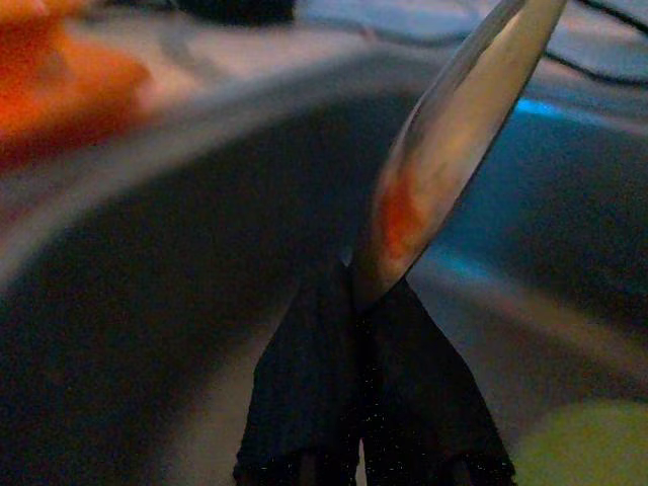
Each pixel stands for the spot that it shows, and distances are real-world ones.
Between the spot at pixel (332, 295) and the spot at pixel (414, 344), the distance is 1.7 cm.
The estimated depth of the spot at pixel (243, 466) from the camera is 5.6 cm.
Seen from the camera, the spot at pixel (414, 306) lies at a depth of 7.3 cm.
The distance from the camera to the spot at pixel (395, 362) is 6.3 cm.
